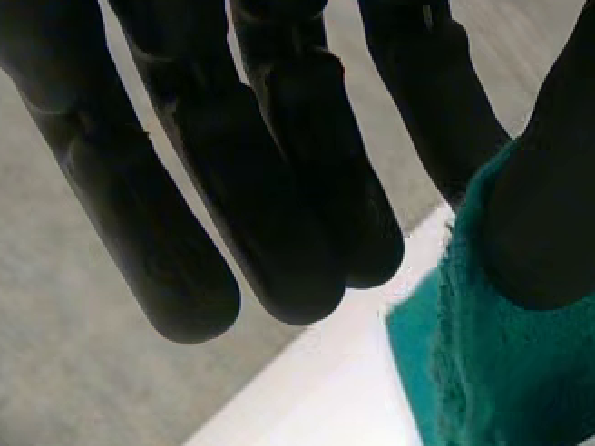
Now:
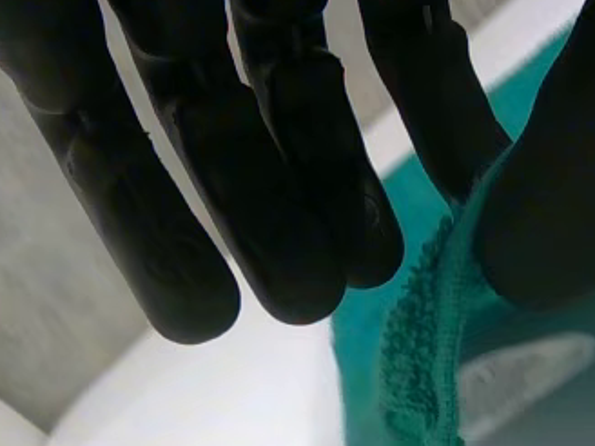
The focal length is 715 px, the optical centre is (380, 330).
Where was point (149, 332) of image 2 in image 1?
[207, 422]
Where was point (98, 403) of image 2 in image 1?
out of view
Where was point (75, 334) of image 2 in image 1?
[132, 424]
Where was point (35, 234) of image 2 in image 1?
[96, 324]
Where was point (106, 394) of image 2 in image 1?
out of view
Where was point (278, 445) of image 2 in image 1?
out of view
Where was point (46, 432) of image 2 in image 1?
out of view
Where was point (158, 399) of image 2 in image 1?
out of view
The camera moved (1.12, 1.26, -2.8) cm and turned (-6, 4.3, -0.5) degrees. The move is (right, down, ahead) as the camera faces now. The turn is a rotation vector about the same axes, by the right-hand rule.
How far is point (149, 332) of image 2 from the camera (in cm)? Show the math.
Match in image 1: (207, 422)
Lens distortion: small
With the camera's turn undone = (207, 422) rotated by (6, -4.3, 0.5) degrees = (150, 346)
Shift in y = 346 − 332 = 14 px
Pixels from centre = 346 − 330 = 16 px
Depth = (focal length × move down − pixels from centre × move ahead) ÷ shift = (715 × 1.26 − 16 × (-2.8)) ÷ 14 = (900.9 − (-44.8)) ÷ 14 = 945.7 ÷ 14 = 67.5 cm
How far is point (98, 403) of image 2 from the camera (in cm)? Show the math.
Match in image 1: out of view, so can't triangulate
Depth ≈ 60.3 cm
